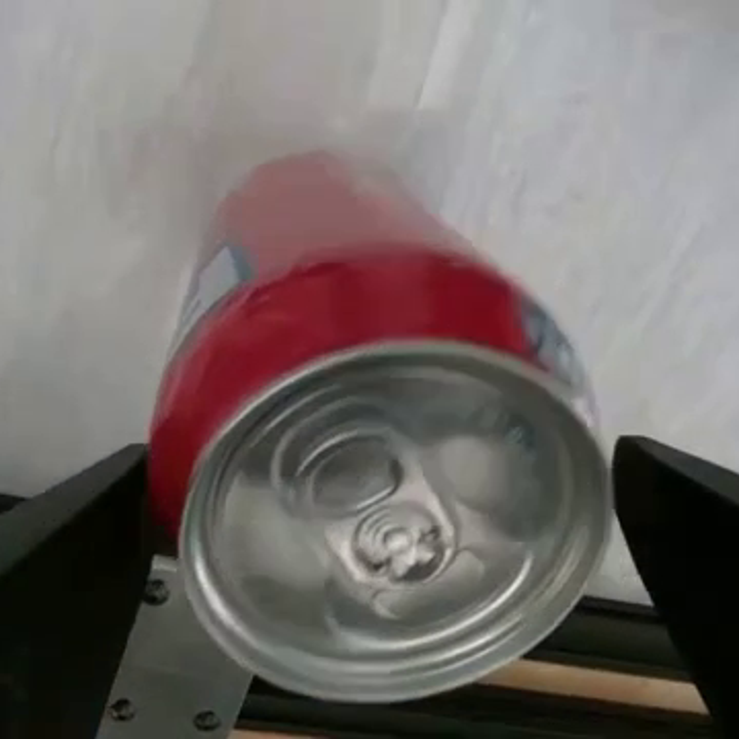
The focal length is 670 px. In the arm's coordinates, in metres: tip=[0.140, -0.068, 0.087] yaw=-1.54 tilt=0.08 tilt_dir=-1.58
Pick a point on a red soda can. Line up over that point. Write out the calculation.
Red soda can: pixel (380, 495)
Going straight down, the gripper lands at: (387, 483)
Offset right in the picture ≈ -0.004 m
Offset up in the picture ≈ 0.005 m
Picture right, in the arm's axes = (cos(yaw), sin(yaw)) = (cos(-1.54), sin(-1.54)) = (0.031, -1.000)
Picture up, in the arm's axes = (-sin(yaw), cos(yaw)) = (1.000, 0.031)
Move = offset right × picture right + offset up × picture up = -0.004 × (0.031, -1.000) + 0.005 × (1.000, 0.031) = (0.005, 0.004) m
Goal = tip + move = (0.140, -0.068) + (0.005, 0.004) = (0.145, -0.064) m
Length of the move = √(0.005² + 0.004²) = 0.006 m
Lined up already (within 0.02 m)? 0.006 < 0.02, so yes
